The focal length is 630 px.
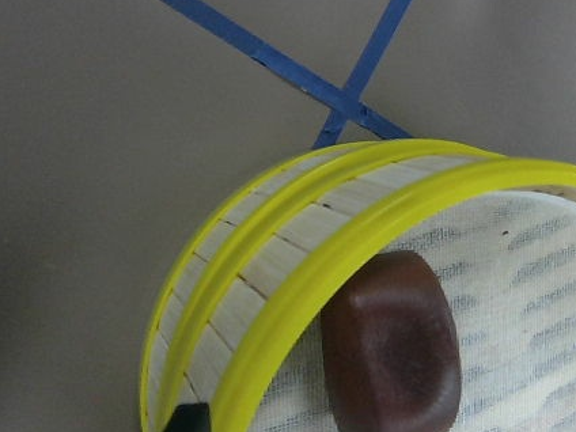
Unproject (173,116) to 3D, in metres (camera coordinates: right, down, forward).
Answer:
(-0.050, -0.044, 0.280)

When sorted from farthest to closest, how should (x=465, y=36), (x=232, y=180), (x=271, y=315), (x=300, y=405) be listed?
(x=465, y=36) > (x=232, y=180) > (x=300, y=405) > (x=271, y=315)

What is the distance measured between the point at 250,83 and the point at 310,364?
0.452 feet

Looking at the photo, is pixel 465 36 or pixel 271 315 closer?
pixel 271 315

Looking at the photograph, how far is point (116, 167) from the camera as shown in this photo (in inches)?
10.82

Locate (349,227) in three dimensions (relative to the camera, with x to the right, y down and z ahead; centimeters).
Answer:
(1.8, 0.3, 18.4)

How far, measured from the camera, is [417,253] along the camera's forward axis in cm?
22.1

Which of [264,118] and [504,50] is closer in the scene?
[264,118]

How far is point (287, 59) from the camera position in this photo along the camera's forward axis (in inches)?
11.59

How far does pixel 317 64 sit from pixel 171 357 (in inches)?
6.02

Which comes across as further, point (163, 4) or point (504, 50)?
point (504, 50)

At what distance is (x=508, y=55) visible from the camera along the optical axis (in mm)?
337

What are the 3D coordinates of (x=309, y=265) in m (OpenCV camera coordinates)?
(0.006, 0.014, 0.181)

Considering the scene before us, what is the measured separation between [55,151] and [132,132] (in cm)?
3.1

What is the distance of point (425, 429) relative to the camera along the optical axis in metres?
0.194

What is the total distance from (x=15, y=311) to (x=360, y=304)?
15.6 centimetres

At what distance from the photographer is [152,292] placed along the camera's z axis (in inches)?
11.22

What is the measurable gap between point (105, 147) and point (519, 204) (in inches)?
6.74

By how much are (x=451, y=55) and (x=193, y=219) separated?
16.0 cm

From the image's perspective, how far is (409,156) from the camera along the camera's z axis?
240 millimetres

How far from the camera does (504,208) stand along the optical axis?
0.231 m

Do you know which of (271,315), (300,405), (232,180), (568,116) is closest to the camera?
(271,315)

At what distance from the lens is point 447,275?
0.226 meters
